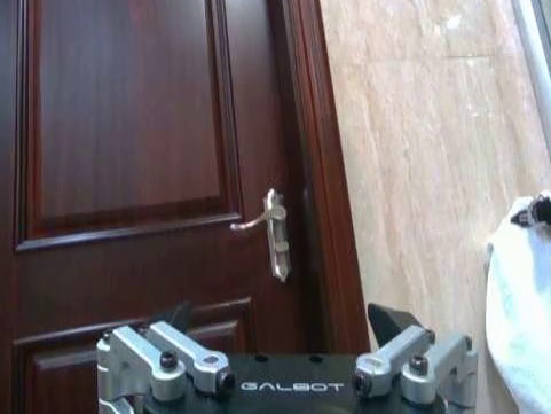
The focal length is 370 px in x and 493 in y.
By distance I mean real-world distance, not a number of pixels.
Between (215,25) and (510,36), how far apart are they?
0.701 metres

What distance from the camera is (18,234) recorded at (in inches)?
27.52

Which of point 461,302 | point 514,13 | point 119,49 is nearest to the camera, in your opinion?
point 461,302

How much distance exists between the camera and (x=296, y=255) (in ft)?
2.584

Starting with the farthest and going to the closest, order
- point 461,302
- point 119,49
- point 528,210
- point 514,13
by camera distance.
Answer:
1. point 514,13
2. point 119,49
3. point 461,302
4. point 528,210

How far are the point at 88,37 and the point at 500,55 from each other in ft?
3.098

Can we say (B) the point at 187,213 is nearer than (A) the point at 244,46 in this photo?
Yes

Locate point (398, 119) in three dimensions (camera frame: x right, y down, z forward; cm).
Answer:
(26.2, -14.0, 78.9)

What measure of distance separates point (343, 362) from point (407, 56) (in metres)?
0.793

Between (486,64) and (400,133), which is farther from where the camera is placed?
(486,64)

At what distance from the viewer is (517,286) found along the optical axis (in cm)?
69.0

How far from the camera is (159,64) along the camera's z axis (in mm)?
818

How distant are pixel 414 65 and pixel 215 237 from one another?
1.697 ft

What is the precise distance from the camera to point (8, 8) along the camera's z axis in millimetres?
776

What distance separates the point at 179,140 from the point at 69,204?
240mm

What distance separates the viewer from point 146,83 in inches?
31.63

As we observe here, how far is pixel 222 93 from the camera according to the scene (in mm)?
830

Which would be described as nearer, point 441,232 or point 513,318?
point 513,318

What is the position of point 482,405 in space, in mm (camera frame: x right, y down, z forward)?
(388, 277, 711)

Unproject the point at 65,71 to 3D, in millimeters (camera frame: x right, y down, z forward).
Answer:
(-451, -219, 775)

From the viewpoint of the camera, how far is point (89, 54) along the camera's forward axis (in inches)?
31.20

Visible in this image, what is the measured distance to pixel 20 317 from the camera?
675 millimetres
